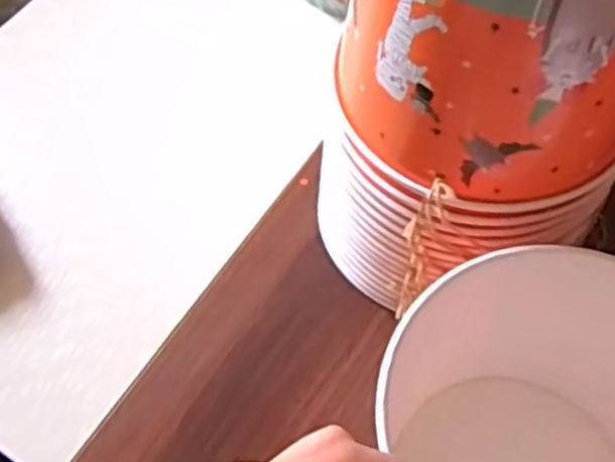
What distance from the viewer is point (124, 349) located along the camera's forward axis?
46.5 centimetres

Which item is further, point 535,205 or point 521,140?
point 535,205

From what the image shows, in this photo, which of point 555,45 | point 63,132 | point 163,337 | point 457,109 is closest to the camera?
point 555,45

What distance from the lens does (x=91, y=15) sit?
64.4 cm

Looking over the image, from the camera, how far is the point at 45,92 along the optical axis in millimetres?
595

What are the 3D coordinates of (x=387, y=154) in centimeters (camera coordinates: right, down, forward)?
(3.8, -3.7, 36.3)

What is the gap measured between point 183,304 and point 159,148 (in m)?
0.162

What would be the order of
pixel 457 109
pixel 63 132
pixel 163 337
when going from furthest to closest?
pixel 63 132
pixel 163 337
pixel 457 109

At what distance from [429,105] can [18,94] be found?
0.386 meters

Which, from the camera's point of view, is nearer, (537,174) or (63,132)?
(537,174)

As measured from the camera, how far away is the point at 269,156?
23.82 inches

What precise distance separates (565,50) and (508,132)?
46 millimetres

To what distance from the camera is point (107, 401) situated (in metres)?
0.448

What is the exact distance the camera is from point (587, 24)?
0.279 meters

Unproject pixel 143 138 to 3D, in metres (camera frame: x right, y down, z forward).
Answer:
(-0.131, -0.074, 0.596)

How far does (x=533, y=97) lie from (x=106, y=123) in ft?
1.263

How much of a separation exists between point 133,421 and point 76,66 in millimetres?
315

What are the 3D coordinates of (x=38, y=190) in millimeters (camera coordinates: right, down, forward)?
(-192, -29, 532)

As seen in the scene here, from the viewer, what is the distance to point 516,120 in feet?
1.032

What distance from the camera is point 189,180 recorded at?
1.895 feet

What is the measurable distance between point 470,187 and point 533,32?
0.088 m

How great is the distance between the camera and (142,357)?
0.462 m

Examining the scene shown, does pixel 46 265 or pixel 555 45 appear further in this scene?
pixel 46 265
